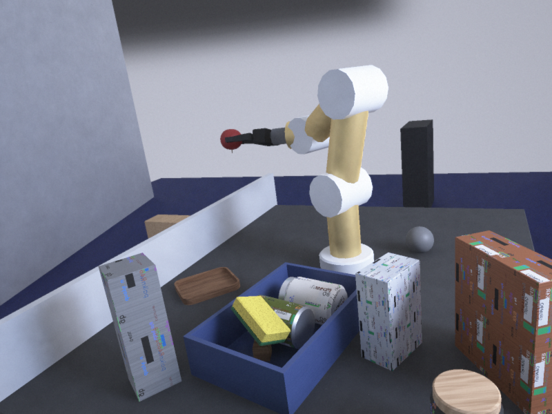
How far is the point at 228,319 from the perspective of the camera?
754 mm

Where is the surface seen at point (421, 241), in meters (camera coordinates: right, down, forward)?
(0.350, 0.084, 1.004)

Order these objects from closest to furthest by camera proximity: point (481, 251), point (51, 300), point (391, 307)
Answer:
point (481, 251)
point (391, 307)
point (51, 300)

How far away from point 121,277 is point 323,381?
34.6 centimetres

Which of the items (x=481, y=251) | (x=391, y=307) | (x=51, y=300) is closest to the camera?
(x=481, y=251)

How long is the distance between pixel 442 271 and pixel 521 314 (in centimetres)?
42.7

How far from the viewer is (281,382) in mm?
571

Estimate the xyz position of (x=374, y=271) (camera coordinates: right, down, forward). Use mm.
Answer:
(152, 100, 642)

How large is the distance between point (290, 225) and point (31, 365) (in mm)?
811

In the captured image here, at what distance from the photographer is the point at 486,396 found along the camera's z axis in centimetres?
45.5

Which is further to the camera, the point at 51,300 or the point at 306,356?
the point at 51,300

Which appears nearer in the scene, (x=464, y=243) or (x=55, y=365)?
(x=464, y=243)

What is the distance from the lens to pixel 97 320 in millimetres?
869

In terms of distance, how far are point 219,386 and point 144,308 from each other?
173 millimetres

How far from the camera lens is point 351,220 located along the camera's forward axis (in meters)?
0.96

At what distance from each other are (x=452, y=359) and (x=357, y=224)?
384 millimetres

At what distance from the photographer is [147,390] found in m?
0.66

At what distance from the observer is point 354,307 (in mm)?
735

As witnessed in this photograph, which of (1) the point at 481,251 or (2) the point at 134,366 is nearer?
(1) the point at 481,251

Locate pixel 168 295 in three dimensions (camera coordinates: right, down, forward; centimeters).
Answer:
(-25.7, 21.1, 99.0)

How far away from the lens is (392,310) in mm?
625

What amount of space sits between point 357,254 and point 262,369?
0.47 m

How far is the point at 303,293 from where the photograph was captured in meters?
0.77
